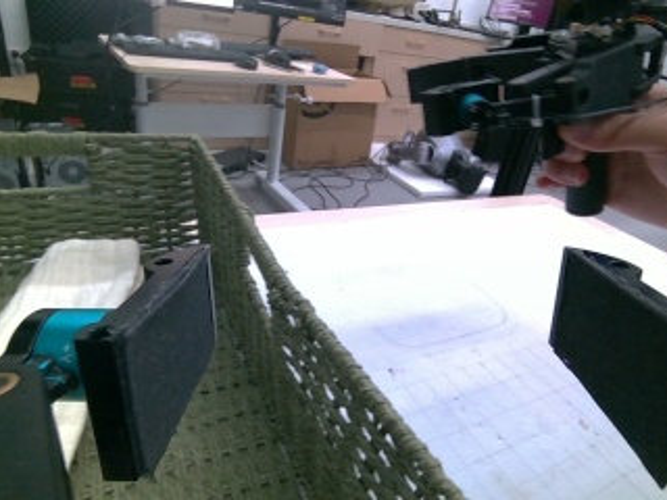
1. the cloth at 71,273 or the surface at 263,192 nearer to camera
The cloth at 71,273.
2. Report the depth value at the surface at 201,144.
~0.383 m.
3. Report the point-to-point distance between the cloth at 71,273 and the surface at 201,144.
~0.144 m.
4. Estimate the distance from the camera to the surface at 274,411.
~0.284 m.
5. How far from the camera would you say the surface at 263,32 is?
~2.495 m.
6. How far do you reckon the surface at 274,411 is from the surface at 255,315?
~0.061 m.
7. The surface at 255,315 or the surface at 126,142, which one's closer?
The surface at 255,315.
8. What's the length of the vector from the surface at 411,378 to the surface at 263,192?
~1.987 m.
